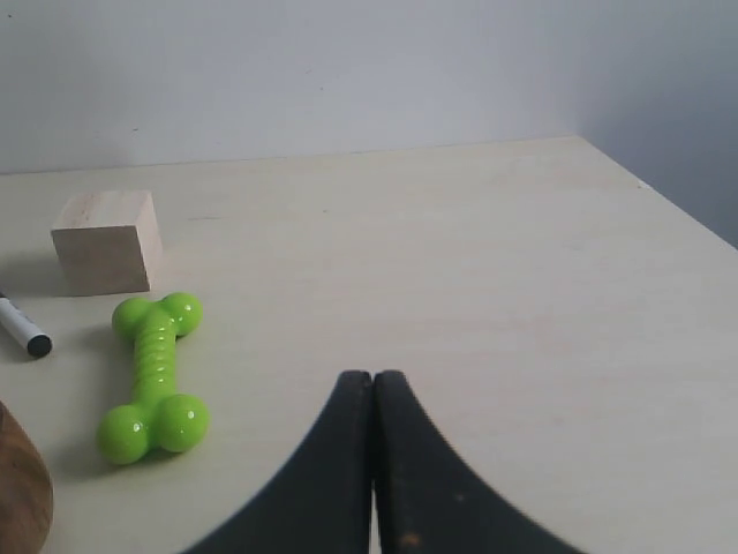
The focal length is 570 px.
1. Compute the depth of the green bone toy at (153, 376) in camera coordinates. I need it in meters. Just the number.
0.330
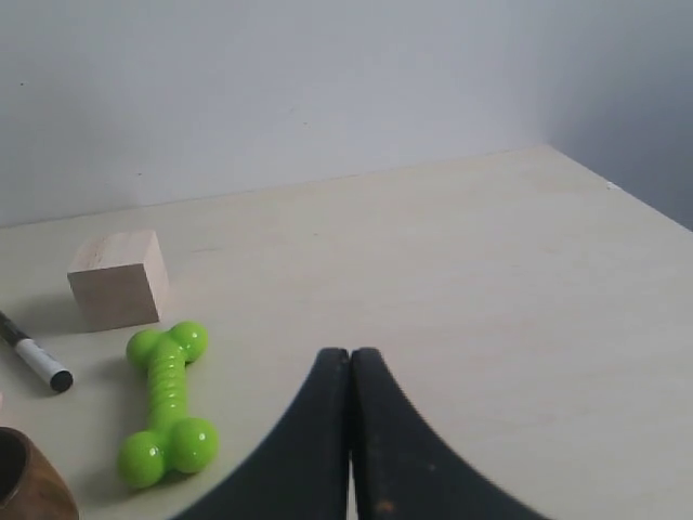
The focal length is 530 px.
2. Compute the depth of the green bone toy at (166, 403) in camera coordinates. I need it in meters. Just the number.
0.335
